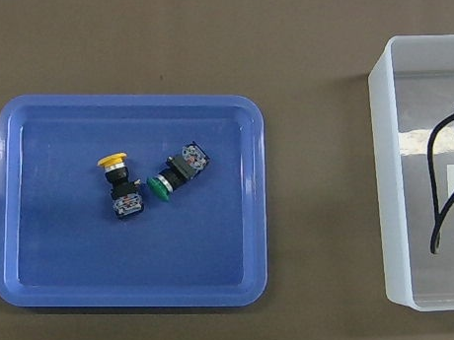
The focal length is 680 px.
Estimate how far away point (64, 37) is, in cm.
90.6
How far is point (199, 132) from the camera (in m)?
0.890
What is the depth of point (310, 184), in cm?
88.8
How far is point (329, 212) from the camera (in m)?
0.884
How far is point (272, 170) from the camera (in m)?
0.881
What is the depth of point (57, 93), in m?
0.889
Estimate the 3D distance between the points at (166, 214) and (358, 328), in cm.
28.6
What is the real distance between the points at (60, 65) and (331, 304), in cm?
47.2
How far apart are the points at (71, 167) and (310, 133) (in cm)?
31.8
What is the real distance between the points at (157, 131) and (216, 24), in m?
0.172
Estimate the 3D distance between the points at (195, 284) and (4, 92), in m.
0.358
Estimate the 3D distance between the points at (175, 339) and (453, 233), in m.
0.386
